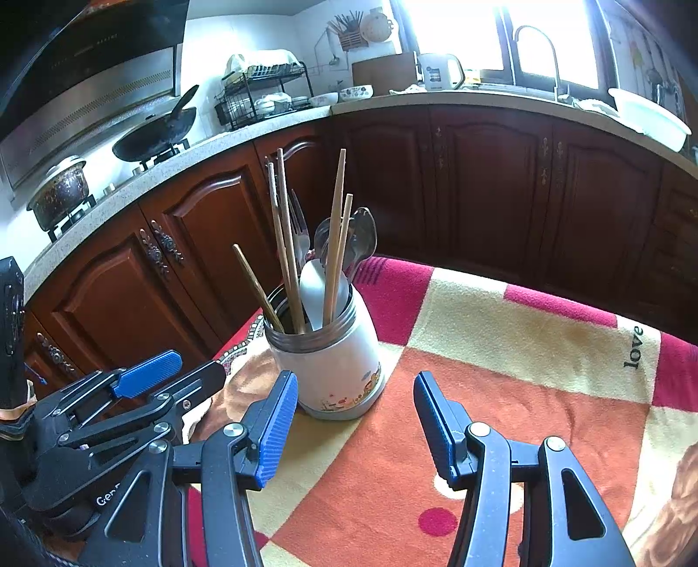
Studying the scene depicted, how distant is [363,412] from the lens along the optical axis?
0.861 feet

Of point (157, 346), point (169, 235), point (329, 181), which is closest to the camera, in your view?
point (169, 235)

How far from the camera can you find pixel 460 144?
0.700m

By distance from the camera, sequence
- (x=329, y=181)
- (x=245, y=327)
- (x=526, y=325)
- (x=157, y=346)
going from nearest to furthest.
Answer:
(x=526, y=325), (x=245, y=327), (x=157, y=346), (x=329, y=181)

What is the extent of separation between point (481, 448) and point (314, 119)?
3.464 ft

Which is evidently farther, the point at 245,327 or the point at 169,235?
the point at 169,235

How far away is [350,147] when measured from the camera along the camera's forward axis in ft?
3.060

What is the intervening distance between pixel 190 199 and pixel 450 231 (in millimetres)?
898

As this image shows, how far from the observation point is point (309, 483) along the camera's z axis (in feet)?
0.717

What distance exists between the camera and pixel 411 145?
2.632 ft

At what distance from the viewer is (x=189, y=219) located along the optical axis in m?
0.602

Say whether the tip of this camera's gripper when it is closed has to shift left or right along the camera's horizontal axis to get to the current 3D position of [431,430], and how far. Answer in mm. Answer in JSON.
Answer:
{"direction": "right", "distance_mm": 27}

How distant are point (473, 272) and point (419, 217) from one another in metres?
0.318

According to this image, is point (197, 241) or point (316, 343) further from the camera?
point (197, 241)

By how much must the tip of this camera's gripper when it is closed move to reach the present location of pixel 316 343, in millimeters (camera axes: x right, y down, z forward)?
(-26, -12, 67)

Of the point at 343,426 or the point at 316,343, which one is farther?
the point at 343,426

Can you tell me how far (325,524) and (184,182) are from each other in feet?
2.501

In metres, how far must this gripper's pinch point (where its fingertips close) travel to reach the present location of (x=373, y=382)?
0.128

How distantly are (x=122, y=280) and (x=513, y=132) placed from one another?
1.149 m

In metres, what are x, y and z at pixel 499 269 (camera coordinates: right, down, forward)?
(0.580, -0.158, 0.937)

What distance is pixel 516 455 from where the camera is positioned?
6.2 centimetres

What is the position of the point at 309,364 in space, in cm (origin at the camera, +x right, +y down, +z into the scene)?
(-3.3, 4.3, 20.5)

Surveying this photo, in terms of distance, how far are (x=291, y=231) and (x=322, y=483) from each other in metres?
0.240

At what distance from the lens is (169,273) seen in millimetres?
596

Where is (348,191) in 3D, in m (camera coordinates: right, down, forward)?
(-0.011, -0.513, 1.092)

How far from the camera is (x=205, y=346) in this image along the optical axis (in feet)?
2.502

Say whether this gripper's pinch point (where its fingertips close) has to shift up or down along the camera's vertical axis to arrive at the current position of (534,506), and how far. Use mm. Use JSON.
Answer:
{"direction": "down", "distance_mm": 21}
